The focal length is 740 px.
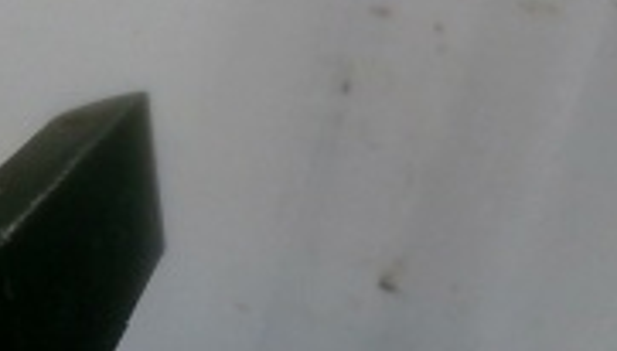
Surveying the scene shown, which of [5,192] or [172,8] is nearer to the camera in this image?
[5,192]

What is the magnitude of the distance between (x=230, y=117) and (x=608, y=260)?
15.1 cm

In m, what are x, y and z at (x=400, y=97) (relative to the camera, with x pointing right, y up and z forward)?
(0.035, 0.030, 0.276)

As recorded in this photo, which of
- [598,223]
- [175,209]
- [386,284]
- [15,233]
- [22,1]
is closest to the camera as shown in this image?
[15,233]

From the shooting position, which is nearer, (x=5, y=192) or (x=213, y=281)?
(x=5, y=192)

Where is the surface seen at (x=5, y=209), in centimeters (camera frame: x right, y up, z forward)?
(-2.9, -0.3, 7.5)

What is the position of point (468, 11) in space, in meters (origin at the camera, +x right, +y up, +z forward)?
(0.060, 0.061, 0.269)

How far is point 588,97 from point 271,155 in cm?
12.0

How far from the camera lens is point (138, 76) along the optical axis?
1.002 feet

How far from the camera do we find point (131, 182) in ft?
0.316

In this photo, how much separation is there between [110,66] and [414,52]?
12.6 cm

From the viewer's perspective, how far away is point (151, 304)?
0.994 feet

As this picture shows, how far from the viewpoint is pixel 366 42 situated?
279 millimetres

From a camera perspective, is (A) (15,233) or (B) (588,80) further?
(B) (588,80)

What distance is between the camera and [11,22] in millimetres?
322

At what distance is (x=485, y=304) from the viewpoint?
268 mm

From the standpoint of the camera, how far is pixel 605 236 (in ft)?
0.843

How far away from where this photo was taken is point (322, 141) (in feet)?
0.932

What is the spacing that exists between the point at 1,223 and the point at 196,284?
9.02 inches

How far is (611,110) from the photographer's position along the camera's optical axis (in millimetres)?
255

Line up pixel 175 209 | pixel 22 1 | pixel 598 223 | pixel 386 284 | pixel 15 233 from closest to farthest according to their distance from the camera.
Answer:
pixel 15 233, pixel 598 223, pixel 386 284, pixel 175 209, pixel 22 1

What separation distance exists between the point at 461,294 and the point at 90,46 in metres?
0.180
